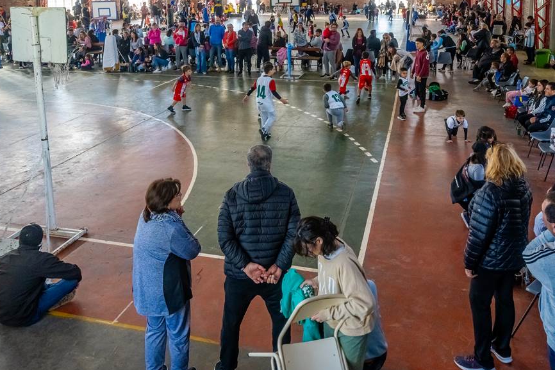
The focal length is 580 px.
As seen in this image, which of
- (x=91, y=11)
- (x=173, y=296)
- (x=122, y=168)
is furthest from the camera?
(x=91, y=11)

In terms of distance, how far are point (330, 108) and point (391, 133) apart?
59.7 inches

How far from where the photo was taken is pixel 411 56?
72.0 ft

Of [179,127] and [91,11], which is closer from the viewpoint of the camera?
[179,127]

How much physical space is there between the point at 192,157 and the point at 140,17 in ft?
124

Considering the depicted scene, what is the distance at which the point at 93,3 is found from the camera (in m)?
31.7

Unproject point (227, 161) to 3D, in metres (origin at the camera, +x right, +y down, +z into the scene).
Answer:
(-0.98, -0.45, 11.49)

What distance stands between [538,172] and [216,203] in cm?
588

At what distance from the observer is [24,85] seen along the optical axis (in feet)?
65.5

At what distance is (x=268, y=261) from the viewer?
465 centimetres

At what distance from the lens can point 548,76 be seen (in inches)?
786

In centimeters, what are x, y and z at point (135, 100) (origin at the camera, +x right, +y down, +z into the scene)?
(-425, -251, 1744)

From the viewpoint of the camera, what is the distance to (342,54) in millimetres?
21191

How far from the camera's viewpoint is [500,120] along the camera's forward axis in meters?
14.6

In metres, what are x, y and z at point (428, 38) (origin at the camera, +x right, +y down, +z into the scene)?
(5.81, -5.65, 22.54)

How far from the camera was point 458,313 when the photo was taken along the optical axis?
240 inches

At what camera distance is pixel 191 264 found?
7.36 m

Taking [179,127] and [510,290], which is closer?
[510,290]

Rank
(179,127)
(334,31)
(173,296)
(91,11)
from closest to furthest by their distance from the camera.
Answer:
1. (173,296)
2. (179,127)
3. (334,31)
4. (91,11)

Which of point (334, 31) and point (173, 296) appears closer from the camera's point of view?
point (173, 296)

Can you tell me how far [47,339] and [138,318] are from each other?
0.90 m

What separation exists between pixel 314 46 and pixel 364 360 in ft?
62.8

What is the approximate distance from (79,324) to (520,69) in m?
20.2
